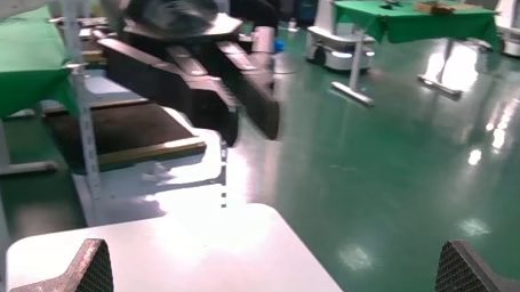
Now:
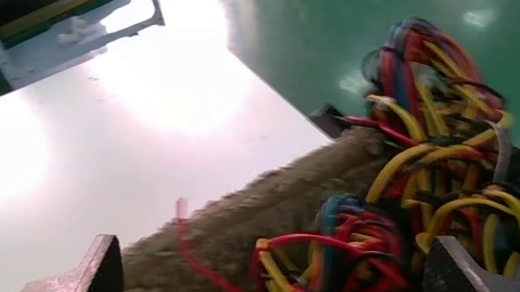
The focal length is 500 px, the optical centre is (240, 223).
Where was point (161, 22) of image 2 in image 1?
[223, 183]
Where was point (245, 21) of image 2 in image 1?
[282, 192]
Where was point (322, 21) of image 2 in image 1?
[347, 208]
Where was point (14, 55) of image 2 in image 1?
[103, 179]
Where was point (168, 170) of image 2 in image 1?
out of view
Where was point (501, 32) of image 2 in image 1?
[493, 255]
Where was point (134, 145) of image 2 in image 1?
[221, 288]
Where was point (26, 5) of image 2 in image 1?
[120, 143]
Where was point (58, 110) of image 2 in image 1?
[164, 246]
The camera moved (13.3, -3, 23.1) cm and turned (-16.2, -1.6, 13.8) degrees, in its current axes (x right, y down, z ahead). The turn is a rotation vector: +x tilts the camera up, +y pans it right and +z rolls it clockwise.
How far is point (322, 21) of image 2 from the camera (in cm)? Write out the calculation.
In image 1: (347, 208)
Lens distortion: small
Corrected for the turn = (347, 208) rotated by (16.2, 1.6, -13.8) degrees = (343, 33)
Parallax in x = 343 − 322 = 21 px
Pixels from centre = 343 − 240 = 103 px
Depth = (focal length × move right − pixels from centre × move ahead) / parallax = (500 × 13.3 − 103 × 23.1) / 21 = (6650 − 2379.3) / 21 = 4270.7 / 21 = 203.4 cm
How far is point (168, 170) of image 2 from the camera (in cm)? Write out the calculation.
In image 1: out of view, so can't triangulate
Depth ≈ 63.4 cm
